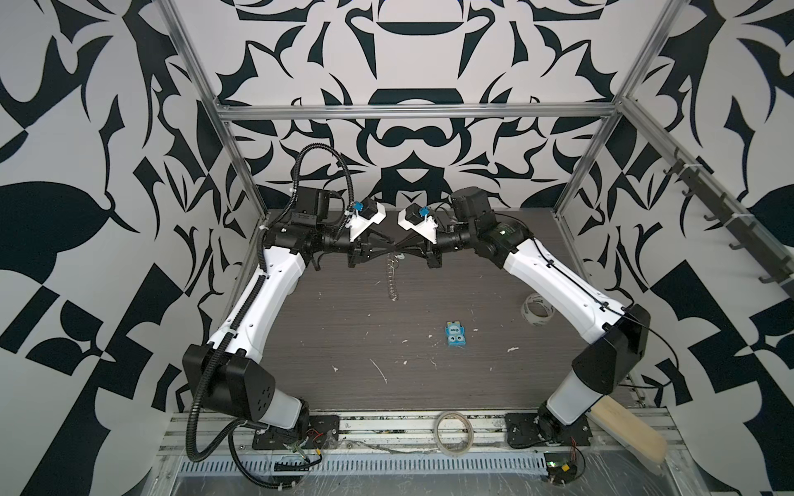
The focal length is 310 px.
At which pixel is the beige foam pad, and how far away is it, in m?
(652, 445), 0.713 m
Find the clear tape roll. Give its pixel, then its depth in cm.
(470, 423), 76.2 cm
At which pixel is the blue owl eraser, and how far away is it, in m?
(456, 333), 0.899 m
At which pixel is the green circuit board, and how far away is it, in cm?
(561, 468), 71.7 cm
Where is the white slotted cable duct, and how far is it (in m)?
(334, 463), 0.716 m
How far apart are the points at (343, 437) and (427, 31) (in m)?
1.03
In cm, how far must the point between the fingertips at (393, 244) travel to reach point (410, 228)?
9.3
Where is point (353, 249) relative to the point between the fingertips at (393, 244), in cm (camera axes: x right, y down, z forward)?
-7.5, 0.7, -8.6
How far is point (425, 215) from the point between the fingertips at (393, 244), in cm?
12.5
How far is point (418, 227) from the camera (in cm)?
61.6
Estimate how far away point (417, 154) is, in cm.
109.5
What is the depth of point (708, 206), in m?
0.65
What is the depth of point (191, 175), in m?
0.85
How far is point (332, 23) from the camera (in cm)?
78.0
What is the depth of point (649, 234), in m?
0.84
